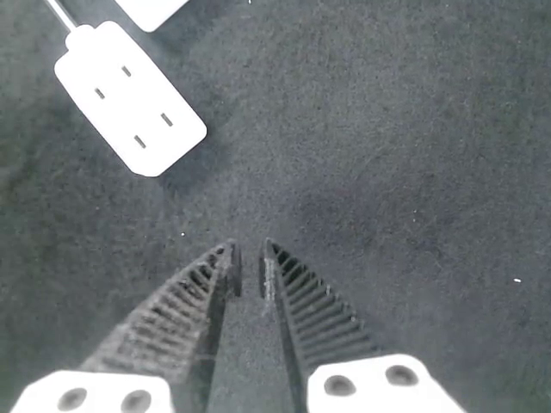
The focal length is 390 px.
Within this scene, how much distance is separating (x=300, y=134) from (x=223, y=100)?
33 millimetres

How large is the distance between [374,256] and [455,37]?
0.092 meters

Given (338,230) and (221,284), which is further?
(338,230)

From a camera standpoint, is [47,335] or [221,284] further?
[47,335]

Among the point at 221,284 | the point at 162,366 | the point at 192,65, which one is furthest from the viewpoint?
the point at 192,65

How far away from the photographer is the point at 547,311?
0.539 ft

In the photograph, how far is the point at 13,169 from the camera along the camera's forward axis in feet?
0.499

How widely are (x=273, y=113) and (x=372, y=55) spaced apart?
1.75 inches

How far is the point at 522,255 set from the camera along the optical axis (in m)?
0.162

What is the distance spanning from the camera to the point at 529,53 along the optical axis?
0.154m

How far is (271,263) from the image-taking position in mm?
118

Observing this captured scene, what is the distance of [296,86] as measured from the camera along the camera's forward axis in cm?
15.3

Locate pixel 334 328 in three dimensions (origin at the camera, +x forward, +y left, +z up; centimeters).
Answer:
(9.2, -1.5, -3.0)

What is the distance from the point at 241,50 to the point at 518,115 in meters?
0.113

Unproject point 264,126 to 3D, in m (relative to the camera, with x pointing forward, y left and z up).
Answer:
(0.154, 0.002, 0.029)

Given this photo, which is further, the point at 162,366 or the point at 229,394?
the point at 229,394

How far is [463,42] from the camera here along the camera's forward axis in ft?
0.502

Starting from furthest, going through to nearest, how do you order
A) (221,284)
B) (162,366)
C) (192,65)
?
(192,65)
(221,284)
(162,366)

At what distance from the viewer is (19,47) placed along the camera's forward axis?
148mm

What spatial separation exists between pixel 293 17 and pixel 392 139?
6.1cm

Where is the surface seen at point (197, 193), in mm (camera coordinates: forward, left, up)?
(155, 29, 3)

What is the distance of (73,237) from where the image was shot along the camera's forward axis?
0.155 meters

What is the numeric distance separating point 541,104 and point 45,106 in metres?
0.194
